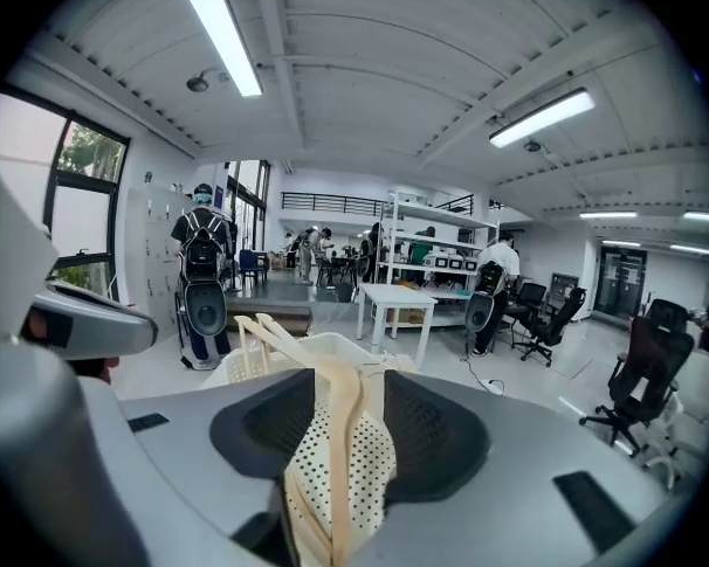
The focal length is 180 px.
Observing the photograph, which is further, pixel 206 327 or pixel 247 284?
pixel 247 284

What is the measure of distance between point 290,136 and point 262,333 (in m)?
3.063

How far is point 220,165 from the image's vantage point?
9.211 feet

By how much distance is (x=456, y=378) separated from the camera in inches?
61.28

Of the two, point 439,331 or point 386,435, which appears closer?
point 386,435

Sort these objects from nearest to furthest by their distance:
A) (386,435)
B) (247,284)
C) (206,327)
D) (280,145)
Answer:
(386,435) < (206,327) < (280,145) < (247,284)

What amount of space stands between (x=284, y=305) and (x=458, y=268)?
2797 millimetres

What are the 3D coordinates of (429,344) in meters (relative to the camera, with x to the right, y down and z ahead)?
(1.036, 0.834, 2.260)

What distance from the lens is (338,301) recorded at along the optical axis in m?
3.018

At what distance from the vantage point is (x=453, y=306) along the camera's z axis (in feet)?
10.942

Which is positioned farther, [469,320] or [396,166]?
[396,166]

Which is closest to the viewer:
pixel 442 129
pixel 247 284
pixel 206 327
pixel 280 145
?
pixel 206 327

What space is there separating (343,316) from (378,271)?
0.931 metres

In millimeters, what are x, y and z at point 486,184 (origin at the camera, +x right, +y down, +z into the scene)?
(2651, -1996, 2818)

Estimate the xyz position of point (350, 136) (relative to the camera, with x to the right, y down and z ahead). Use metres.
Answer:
(-0.052, -2.201, 2.196)

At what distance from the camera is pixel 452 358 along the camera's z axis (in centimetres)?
191.9

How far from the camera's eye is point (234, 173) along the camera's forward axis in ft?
12.794

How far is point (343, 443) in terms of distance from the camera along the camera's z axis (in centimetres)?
18.6

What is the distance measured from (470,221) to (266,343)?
3.161 metres

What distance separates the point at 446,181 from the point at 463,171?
0.455 metres

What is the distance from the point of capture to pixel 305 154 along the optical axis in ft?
7.823

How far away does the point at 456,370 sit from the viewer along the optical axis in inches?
66.60

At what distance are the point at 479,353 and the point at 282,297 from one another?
3205 millimetres
